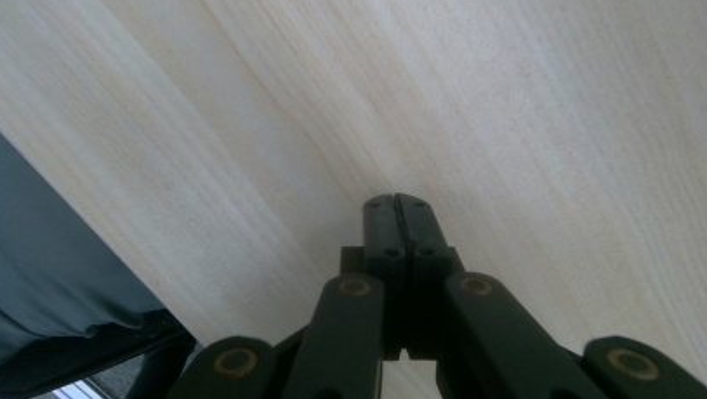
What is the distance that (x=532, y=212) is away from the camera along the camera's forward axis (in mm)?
118

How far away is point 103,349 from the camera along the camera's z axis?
231mm

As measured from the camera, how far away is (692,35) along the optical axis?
0.103 m

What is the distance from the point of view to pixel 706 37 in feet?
0.339

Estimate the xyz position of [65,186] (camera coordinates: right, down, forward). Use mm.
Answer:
(-88, -4, 115)

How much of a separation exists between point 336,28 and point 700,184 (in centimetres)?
12.1

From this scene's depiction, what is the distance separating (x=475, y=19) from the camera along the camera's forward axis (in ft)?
0.336

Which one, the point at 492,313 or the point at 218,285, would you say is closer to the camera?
the point at 492,313

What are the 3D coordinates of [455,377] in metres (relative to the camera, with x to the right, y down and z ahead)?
(0.019, 0.033, 0.068)

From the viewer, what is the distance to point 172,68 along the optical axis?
4.19 inches

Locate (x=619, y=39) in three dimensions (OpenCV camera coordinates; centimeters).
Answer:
(7.4, -4.5, 10.3)

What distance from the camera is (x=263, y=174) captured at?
0.115 m

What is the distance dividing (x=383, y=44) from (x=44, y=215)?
0.139 meters

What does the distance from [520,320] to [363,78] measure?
75 millimetres

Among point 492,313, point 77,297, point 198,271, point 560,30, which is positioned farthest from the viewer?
point 77,297

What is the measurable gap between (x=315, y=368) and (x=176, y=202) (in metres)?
0.085

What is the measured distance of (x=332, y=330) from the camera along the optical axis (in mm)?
60

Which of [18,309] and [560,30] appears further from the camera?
[18,309]

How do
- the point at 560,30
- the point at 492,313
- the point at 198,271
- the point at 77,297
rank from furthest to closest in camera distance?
the point at 77,297, the point at 198,271, the point at 560,30, the point at 492,313

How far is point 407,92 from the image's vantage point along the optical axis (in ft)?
0.355

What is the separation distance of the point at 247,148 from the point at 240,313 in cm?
5.6
